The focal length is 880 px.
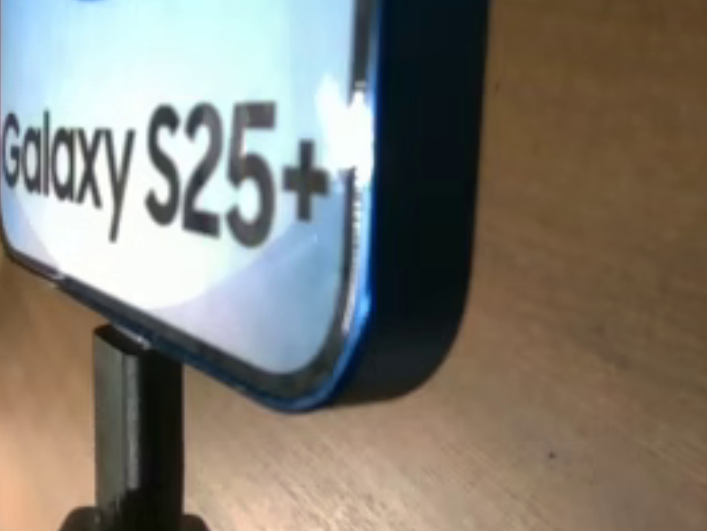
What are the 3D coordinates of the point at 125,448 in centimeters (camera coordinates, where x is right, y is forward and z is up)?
(-2.5, 9.5, -2.0)

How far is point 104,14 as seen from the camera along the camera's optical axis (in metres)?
0.076

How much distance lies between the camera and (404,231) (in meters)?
0.049

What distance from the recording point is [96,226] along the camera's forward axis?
79 millimetres

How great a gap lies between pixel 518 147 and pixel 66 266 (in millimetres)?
329

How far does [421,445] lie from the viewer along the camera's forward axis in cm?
39.4

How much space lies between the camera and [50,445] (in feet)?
2.167

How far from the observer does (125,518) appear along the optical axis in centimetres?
8.6

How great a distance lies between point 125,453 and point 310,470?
0.354 meters

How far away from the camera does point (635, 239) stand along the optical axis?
1.139ft

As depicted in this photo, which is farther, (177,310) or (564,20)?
(564,20)

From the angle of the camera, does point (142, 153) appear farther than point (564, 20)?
No

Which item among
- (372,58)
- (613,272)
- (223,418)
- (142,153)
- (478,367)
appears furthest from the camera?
(223,418)

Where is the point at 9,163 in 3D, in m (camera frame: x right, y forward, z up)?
(-0.042, 0.102, 0.012)

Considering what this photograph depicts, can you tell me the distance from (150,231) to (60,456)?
2.041 feet

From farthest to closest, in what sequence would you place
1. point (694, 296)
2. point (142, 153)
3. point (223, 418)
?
1. point (223, 418)
2. point (694, 296)
3. point (142, 153)

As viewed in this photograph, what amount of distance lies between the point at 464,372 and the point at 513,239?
0.192ft

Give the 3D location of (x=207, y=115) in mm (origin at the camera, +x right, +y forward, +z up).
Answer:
(-10, 61, 11)

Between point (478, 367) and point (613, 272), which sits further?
point (478, 367)

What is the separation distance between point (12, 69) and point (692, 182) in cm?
28.3

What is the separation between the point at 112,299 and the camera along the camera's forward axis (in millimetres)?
76

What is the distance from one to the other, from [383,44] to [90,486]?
60.0cm

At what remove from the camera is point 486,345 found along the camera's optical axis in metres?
0.383
